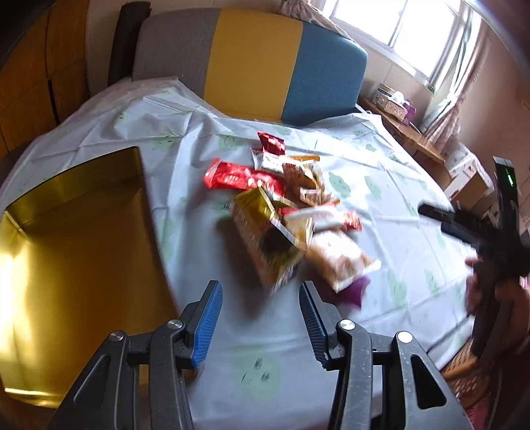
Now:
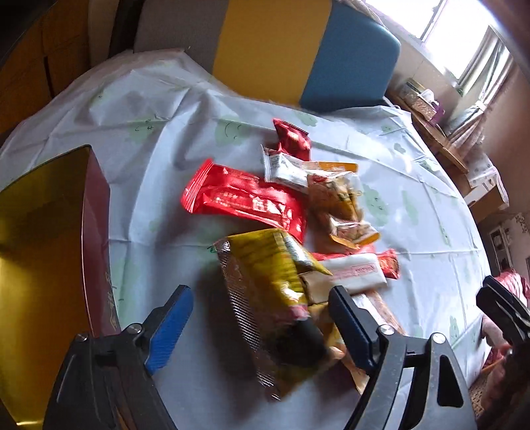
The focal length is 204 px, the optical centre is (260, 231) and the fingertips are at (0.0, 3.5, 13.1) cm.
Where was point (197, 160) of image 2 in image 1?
[208, 161]
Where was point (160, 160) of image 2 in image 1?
[183, 161]
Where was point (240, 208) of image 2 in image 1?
[240, 184]
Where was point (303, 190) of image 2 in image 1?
[281, 174]
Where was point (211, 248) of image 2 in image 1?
[224, 207]
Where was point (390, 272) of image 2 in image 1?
[352, 224]
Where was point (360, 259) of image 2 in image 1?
[322, 210]
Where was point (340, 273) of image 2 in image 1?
[308, 217]
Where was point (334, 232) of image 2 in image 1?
[303, 197]
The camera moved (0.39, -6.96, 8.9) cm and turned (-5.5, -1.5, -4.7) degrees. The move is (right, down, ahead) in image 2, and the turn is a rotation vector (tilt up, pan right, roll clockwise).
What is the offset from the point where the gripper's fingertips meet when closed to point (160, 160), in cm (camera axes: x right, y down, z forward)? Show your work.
Match in image 1: (183, 161)
Lens distortion: too large to triangulate
Depth ≈ 18.7 cm
Right of the camera ≈ -10.5 cm
Down from the camera ≈ -7.4 cm
Offset = (right, down, depth) − fingertips = (-10.5, -7.4, 18.7) − (0.0, 3.5, 13.1) = (-10.5, -10.9, 5.6) cm
If I closed now, would that point be between the fingertips? no
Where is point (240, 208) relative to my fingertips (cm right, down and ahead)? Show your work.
Match in image 1: (240, 184)
Lens distortion: small
Corrected for the turn = (240, 184) rotated by (5.5, 1.5, 4.7) degrees = (250, 162)
Shift in y = 162 − 208 = -46 px
Pixels from centre = 162 − 231 = -69 px
Depth = (focal length × move down − pixels from centre × move ahead) / shift = (204 × (-6.96) − (-69) × 8.9) / (-46) = (-1419.84 − (-614.1)) / (-46) = -805.74 / (-46) = 17.5 cm
Right of the camera = (x − centre x) × depth / focal length = (240 − 260) × 17.5 / 204 = -1.7 cm
Down from the camera = (y − centre y) × depth / focal length = (208 − 231) × 17.5 / 204 = -2.0 cm
Offset = (right, down, depth) − fingertips = (-1.7, -2.0, 17.5) − (0.0, 3.5, 13.1) = (-1.7, -5.5, 4.4) cm
If I closed now, would that point be between the fingertips? no
